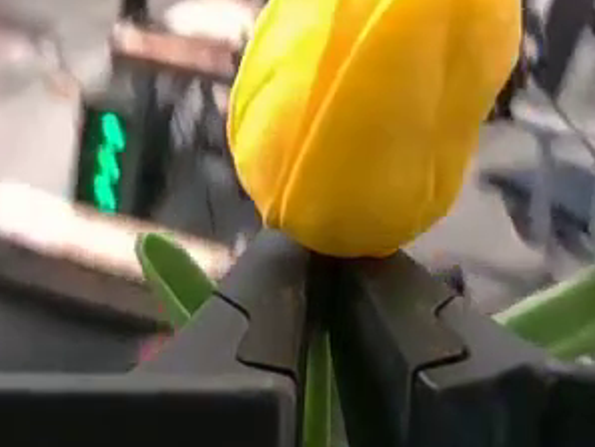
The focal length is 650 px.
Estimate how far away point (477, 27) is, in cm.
8.3
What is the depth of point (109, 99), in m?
2.184
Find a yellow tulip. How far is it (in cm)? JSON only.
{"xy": [381, 51], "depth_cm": 8.3}
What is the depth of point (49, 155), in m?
2.792
